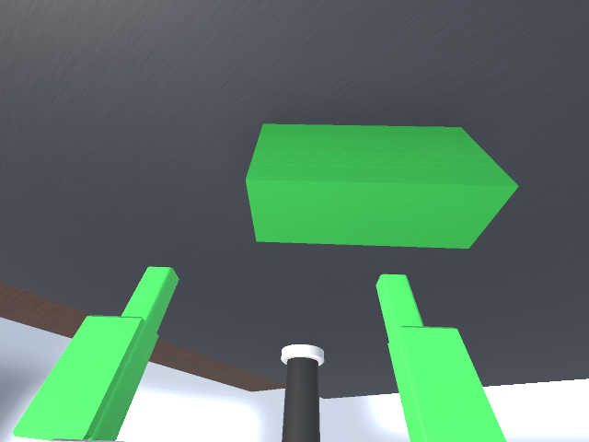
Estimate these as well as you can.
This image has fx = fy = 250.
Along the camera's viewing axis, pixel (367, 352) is 509 mm out.
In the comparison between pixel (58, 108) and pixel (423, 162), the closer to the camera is pixel (423, 162).
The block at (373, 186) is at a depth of 128 mm.
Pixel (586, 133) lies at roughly 170 mm from the camera.
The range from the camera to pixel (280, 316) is 404 mm.
